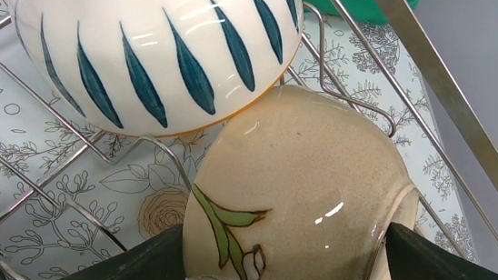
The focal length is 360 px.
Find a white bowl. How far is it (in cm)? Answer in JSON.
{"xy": [154, 50], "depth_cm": 11.0}
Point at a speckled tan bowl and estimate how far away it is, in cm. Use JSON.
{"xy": [302, 185], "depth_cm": 12.0}
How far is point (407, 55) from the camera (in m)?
0.31
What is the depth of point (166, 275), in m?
0.12
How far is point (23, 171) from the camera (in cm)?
18.2
